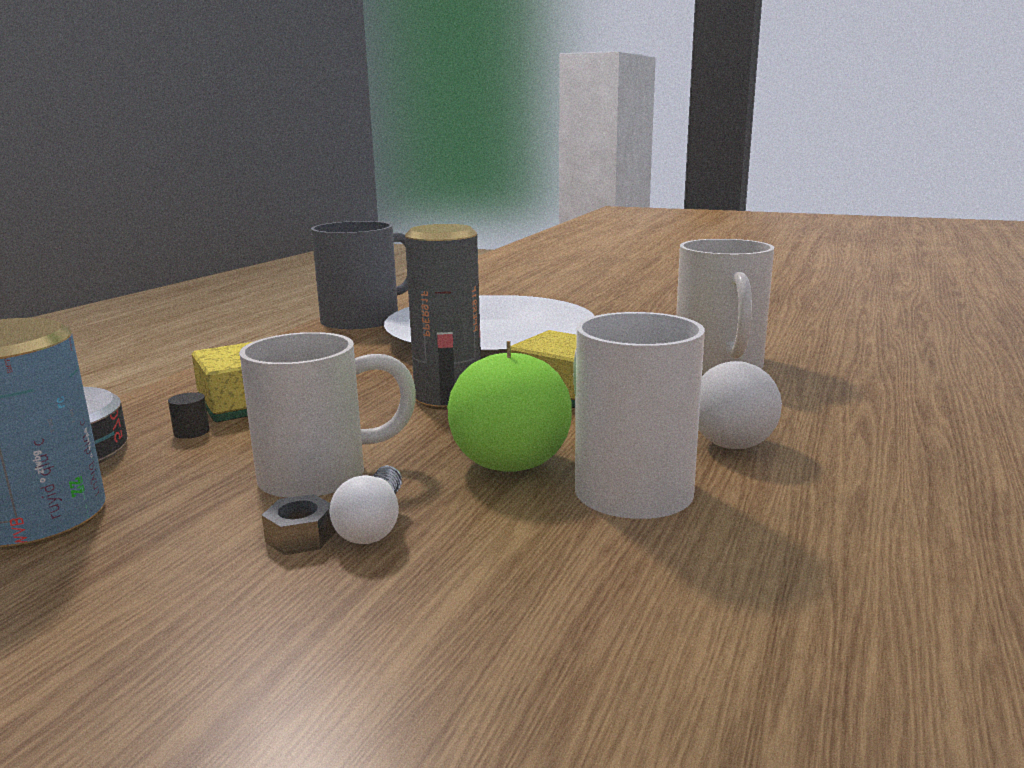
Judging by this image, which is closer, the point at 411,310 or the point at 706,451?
the point at 706,451

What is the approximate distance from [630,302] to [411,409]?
0.474 meters

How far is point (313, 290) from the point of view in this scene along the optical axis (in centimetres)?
444.9

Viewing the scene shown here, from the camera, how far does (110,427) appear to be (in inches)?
20.93

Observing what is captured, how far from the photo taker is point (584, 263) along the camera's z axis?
3.793 feet

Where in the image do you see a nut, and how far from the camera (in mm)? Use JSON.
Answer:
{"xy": [298, 530], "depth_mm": 416}

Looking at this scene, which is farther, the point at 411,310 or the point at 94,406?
the point at 411,310

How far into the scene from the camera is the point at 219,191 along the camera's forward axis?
191.51 inches

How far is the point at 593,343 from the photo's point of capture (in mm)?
430

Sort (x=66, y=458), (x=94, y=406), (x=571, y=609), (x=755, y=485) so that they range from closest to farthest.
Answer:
1. (x=571, y=609)
2. (x=66, y=458)
3. (x=755, y=485)
4. (x=94, y=406)

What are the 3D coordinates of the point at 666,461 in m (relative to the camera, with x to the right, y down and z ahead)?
(0.084, 0.042, 0.440)

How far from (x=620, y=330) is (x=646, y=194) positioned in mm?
3346

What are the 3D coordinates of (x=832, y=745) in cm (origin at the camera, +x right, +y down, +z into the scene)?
(11.5, 13.0, 29.0)

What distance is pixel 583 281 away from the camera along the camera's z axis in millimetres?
1041

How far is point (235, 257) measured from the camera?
5.047m

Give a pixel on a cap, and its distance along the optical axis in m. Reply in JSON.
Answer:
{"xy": [188, 415], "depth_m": 0.563}

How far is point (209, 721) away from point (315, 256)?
0.594 m

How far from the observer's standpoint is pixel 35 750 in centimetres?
29.4

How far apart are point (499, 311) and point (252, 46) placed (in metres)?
4.787
